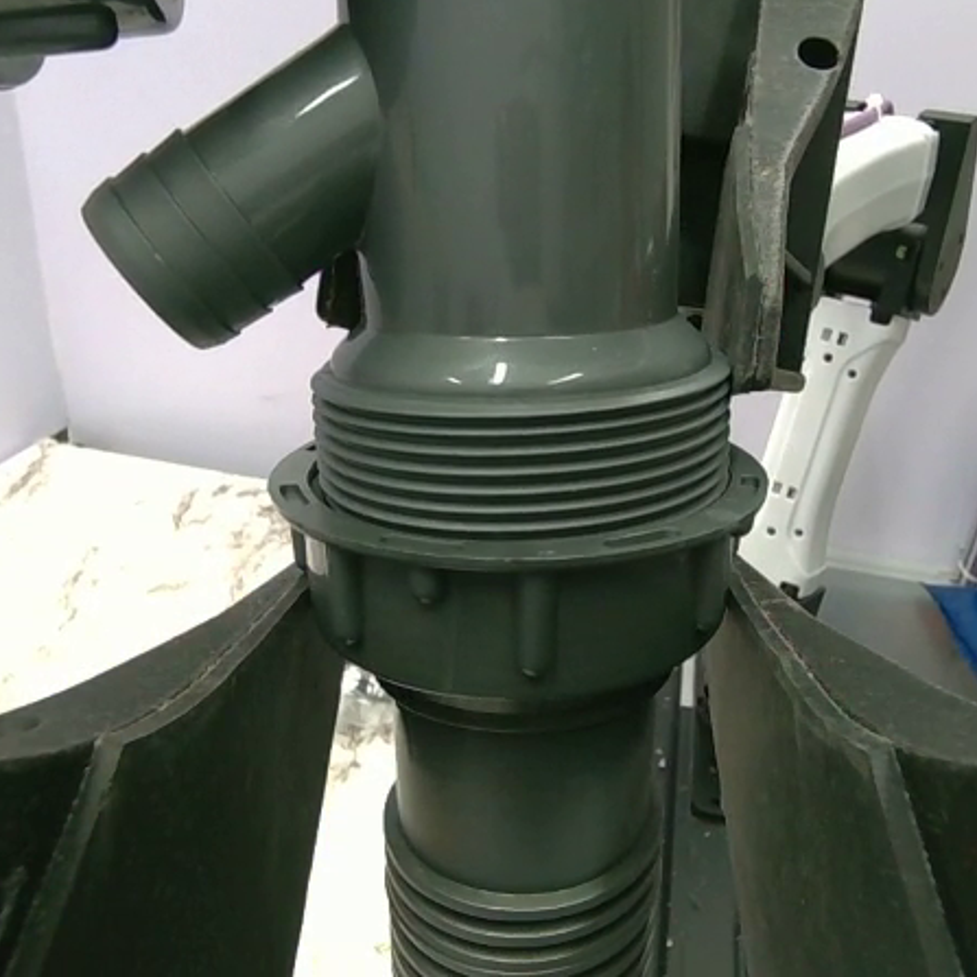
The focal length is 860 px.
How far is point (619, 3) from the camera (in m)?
0.095
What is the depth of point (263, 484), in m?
0.937
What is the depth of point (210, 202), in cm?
9.8
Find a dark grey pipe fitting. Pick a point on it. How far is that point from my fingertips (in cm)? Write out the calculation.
Where the fingertips would meet: at (526, 571), depth: about 14.9 cm
Dark grey pipe fitting: at (248, 199), depth: about 9.8 cm
Forward = object depth - fingertip depth = 9.8 - 14.9 = -5.1 cm
Right of the fingertips: about -3.0 cm
Down from the fingertips: about -4.9 cm
Distance = sqrt(forward^2 + right^2 + down^2) = sqrt((-5.1)^2 + (-3.0)^2 + (-4.9)^2) = 7.7 cm
